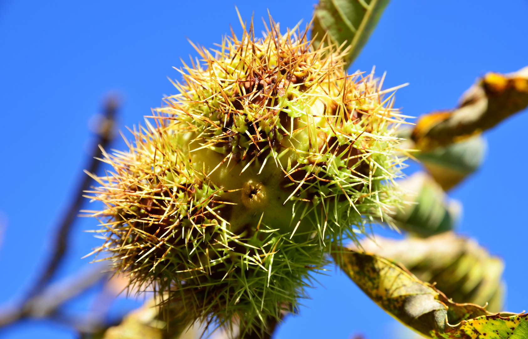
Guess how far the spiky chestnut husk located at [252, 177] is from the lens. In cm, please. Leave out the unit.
11.5

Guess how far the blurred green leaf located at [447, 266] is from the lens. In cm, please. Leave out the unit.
16.0

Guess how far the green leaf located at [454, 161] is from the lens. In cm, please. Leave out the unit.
18.1

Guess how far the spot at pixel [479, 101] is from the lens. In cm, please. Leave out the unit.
15.0

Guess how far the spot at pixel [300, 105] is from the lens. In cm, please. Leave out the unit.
11.5

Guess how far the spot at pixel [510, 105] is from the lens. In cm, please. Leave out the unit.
14.7

